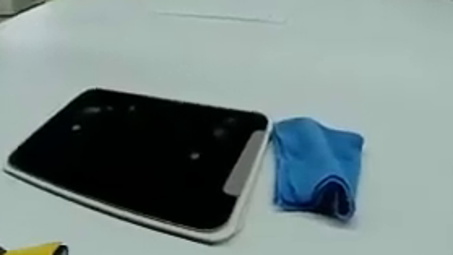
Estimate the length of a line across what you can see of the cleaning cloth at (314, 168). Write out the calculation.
Actual size ≈ 7.1 cm
Edges: (273, 162), (360, 175)
Size in pixels = sqrt((360 - 273)^2 + (175 - 162)^2) = 88 px
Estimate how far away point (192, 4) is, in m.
0.783
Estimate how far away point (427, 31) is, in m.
0.644
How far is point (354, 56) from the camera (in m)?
0.505
